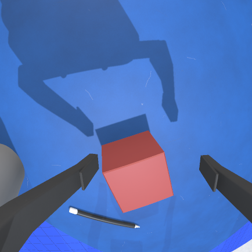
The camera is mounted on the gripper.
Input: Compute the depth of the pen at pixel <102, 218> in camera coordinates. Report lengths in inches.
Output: I'd say 7.5 in.
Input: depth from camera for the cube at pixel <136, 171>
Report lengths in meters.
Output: The cube at pixel <136, 171> sits about 0.121 m away.
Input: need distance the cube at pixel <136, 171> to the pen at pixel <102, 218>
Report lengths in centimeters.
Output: My estimate is 11.7 cm.
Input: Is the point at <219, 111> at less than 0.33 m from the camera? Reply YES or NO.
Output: YES
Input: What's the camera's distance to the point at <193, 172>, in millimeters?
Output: Approximately 193 mm.
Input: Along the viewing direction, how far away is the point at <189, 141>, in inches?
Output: I'd say 6.9 in.
